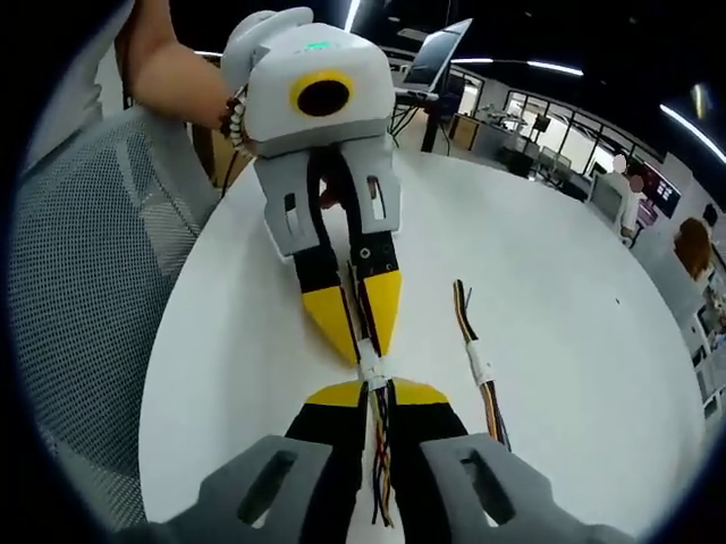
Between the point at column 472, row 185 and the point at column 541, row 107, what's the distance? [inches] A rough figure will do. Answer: It's about 254 in.
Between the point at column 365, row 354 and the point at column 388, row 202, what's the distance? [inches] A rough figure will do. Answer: It's about 4 in.
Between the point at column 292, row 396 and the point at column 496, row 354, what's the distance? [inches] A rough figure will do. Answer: It's about 6 in.
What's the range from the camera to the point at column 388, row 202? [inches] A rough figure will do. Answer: The depth is 5 in.
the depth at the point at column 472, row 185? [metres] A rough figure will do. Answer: 0.42 m, roughly.
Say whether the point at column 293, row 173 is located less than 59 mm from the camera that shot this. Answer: no
